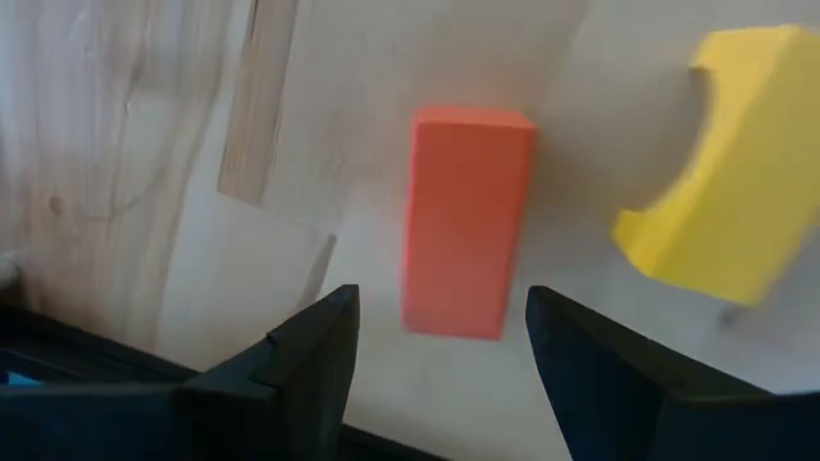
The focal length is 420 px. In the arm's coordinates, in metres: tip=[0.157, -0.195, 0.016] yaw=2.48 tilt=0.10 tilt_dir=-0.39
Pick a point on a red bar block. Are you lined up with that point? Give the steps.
Red bar block: pixel (467, 220)
Where the gripper would land: (451, 300)
Gap right in the image ~ 0.004 m
Gap up in the image ~ 0.023 m
Image right, in the arm's axes = (cos(yaw), sin(yaw)) = (cos(2.48), sin(2.48)) = (-0.789, 0.614)
Image up, in the arm's axes = (-sin(yaw), cos(yaw)) = (-0.614, -0.789)
Move = gap right * image right + gap up * image up = 0.004 * (-0.789, 0.614) + 0.023 * (-0.614, -0.789) = (-0.017, -0.016) m
Goal = tip + move = (0.157, -0.195) + (-0.017, -0.016) = (0.140, -0.211) m
Length of the move = sqrt((-0.017)**2 + (-0.016)**2) = 0.023 m
Lined up (within 0.02 m)? 0.023 >= 0.02, so no
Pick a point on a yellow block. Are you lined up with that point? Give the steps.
Yellow block: pixel (729, 167)
Where the gripper would land: (451, 300)
Gap right in the image ~ 0.063 m
Gap up in the image ~ 0.038 m
Image right, in the arm's axes = (cos(yaw), sin(yaw)) = (cos(2.48), sin(2.48)) = (-0.789, 0.614)
Image up, in the arm's axes = (-sin(yaw), cos(yaw)) = (-0.614, -0.789)
Move = gap right * image right + gap up * image up = 0.063 * (-0.789, 0.614) + 0.038 * (-0.614, -0.789) = (-0.073, 0.009) m
Goal = tip + move = (0.157, -0.195) + (-0.073, 0.009) = (0.084, -0.186) m
Length of the move = sqrt((-0.073)**2 + 0.009**2) = 0.074 m
Lined up (within 0.02 m)? 0.074 >= 0.02, so no
